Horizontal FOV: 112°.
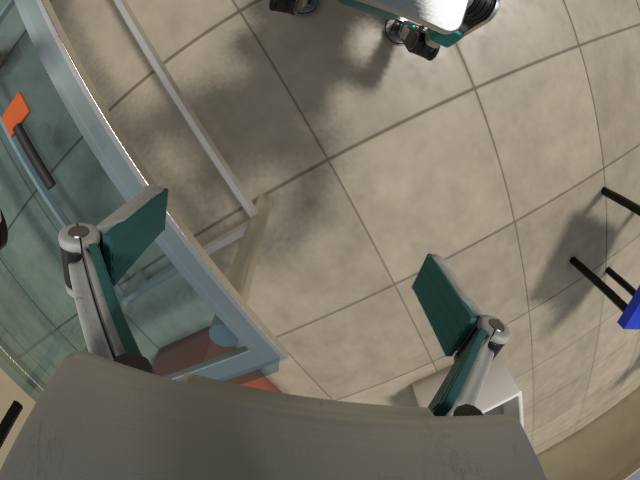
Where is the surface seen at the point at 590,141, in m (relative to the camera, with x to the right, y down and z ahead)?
(1.222, -0.445, 1.071)

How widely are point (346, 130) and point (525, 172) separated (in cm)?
76.5

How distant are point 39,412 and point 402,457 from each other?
0.191 feet

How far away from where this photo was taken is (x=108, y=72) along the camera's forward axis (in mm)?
900

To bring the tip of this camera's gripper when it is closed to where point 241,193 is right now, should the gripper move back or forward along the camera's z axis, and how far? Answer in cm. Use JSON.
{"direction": "forward", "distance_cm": 77.0}

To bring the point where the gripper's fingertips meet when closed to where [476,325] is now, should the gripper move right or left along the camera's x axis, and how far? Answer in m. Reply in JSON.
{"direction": "right", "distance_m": 0.081}

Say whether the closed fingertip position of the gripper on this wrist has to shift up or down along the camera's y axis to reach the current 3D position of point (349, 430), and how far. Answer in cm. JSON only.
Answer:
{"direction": "down", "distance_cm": 3.2}

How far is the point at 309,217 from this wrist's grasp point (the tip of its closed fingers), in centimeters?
102.9

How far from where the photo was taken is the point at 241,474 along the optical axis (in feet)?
0.12

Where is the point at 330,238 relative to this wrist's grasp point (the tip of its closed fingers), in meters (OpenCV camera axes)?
(0.052, -0.006, 1.067)

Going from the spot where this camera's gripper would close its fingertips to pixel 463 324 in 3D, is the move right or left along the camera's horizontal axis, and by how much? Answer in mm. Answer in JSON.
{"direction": "right", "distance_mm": 75}

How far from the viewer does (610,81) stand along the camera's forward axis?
0.94 meters

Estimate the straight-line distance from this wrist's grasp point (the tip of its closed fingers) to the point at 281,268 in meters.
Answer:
1.13

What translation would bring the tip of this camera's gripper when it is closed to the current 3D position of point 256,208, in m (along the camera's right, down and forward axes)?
(-0.182, -0.097, 0.809)

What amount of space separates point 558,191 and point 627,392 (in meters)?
3.44

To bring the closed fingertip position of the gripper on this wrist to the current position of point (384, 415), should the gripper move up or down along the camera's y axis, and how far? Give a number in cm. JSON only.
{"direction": "down", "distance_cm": 3.2}

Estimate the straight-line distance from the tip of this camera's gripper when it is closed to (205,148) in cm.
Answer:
81.4

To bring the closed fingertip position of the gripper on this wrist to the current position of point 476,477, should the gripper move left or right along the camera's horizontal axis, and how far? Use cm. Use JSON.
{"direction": "right", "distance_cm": 4.0}

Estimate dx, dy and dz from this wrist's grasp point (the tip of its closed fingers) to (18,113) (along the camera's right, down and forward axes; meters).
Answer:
(-0.411, -0.178, 0.121)

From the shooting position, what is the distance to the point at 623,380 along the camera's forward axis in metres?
2.12
